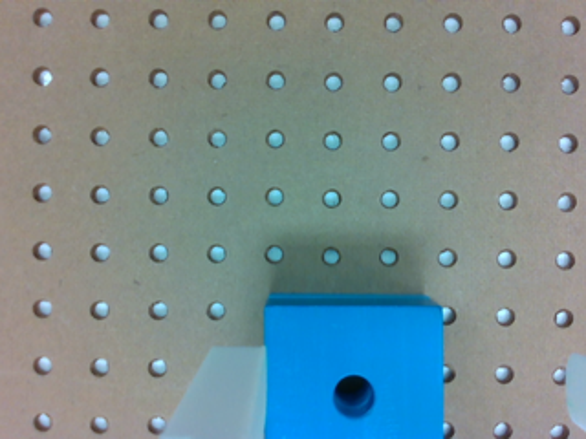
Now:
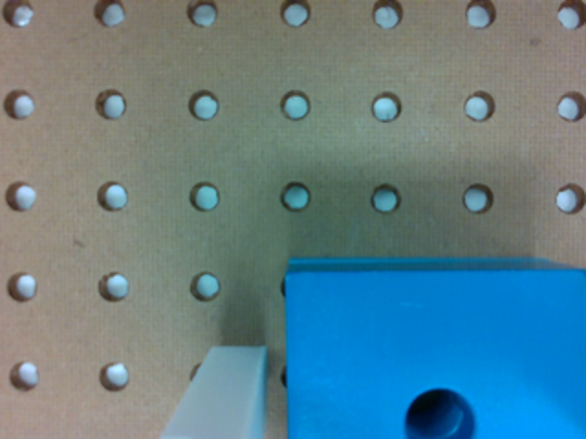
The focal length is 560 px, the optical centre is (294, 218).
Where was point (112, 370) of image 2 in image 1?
[156, 363]
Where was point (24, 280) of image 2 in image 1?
[101, 305]
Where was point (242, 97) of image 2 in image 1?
[241, 191]
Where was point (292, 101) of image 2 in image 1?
[272, 193]
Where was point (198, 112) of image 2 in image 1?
[213, 200]
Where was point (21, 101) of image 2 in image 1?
[100, 191]
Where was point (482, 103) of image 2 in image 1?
[392, 195]
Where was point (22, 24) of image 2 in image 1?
[103, 144]
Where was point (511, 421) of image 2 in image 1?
[396, 394]
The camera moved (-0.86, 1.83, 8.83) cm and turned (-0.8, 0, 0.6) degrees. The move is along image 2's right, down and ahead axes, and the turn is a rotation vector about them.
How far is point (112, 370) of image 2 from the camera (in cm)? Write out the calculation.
In image 1: (156, 363)
Lens distortion: small
Without the rotation = (156, 363) rotated by (0.8, 0, -0.6) degrees = (158, 356)
Shift in x = 158 - 112 = 46 px
Pixels from centre = 158 - 294 = -136 px
Depth = (focal length * move right - pixels from centre * move ahead) / shift = (560 * (-0.86) - (-136) * 8.83) / 46 = (-481.6 - (-1200.88)) / 46 = 719.28 / 46 = 15.6 cm
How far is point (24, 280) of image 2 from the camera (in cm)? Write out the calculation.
In image 1: (101, 305)
Lens distortion: small
Without the rotation = (101, 305) rotated by (0.8, 0, -0.6) degrees = (102, 299)
Shift in x = 102 - 24 = 78 px
Pixels from centre = 102 - 294 = -192 px
Depth = (focal length * move right - pixels from centre * move ahead) / shift = (560 * (-0.86) - (-192) * 8.83) / 78 = (-481.6 - (-1695.36)) / 78 = 1213.76 / 78 = 15.6 cm
